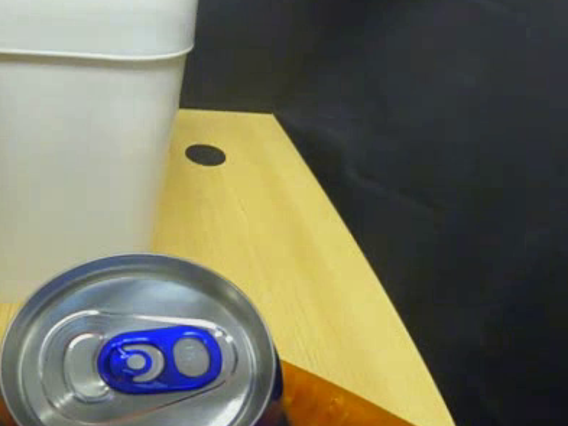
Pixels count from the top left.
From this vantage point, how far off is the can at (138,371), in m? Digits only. 0.103
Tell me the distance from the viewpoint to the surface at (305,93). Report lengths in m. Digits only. 0.660
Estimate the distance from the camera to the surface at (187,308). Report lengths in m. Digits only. 0.117
